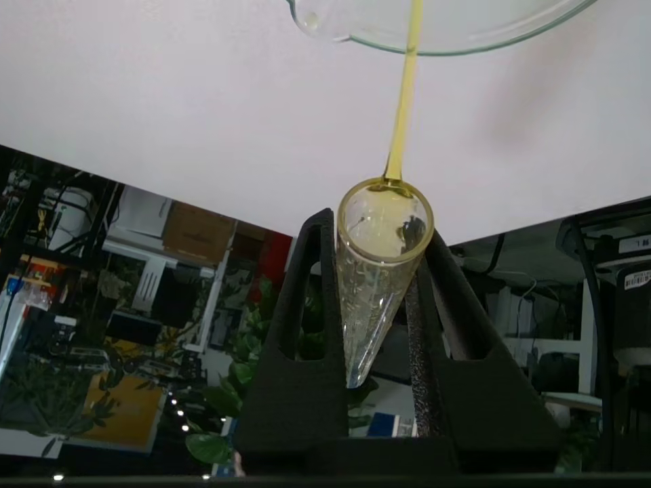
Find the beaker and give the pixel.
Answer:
(485, 42)

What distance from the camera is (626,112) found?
0.603 ft

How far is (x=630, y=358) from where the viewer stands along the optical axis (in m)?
0.287

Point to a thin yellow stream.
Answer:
[404,102]

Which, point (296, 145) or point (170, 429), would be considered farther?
point (170, 429)

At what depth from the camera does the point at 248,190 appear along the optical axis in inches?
15.29

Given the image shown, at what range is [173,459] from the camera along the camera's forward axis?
2811mm

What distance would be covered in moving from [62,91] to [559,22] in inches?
11.71

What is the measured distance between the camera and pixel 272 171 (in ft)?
1.090

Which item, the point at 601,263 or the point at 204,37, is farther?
the point at 601,263

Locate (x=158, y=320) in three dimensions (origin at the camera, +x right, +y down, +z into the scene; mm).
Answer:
(-1054, 481, 2774)

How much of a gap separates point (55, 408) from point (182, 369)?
0.710m

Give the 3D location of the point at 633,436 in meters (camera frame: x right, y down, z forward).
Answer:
(0.210, 0.131, 0.292)

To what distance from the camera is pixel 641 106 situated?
0.179 metres

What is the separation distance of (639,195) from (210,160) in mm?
288

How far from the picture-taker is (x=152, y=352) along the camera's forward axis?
9.036 ft

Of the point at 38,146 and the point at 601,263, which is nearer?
the point at 601,263

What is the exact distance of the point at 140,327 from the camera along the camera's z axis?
8.925 feet

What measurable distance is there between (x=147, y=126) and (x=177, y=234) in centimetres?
217.1
